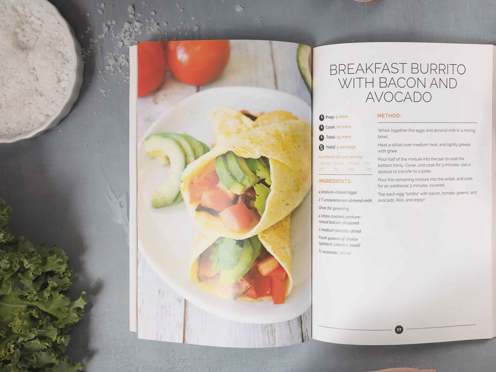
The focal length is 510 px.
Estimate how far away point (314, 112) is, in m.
0.39
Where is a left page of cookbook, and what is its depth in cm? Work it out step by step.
Pixel: (220, 193)
Edges: (218, 41), (222, 345)
Size in pixels = √((222 - 218)² + (345 - 41)²) = 304 px
Physical size ≈ 22.9 cm
Distance = focal length · physical size / size in pixels = 510 · 22.9 / 304 = 38.4 cm
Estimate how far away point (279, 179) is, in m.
0.38
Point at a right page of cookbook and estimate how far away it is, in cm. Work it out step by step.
Pixel: (407, 193)
Edges: (405, 343), (410, 43)
Size in pixels = √((410 - 405)² + (343 - 43)²) = 300 px
Physical size ≈ 23.0 cm
Distance = focal length · physical size / size in pixels = 510 · 23.0 / 300 = 39.1 cm
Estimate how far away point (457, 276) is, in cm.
39.7
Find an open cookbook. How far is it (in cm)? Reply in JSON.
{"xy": [317, 192], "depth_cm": 39.2}
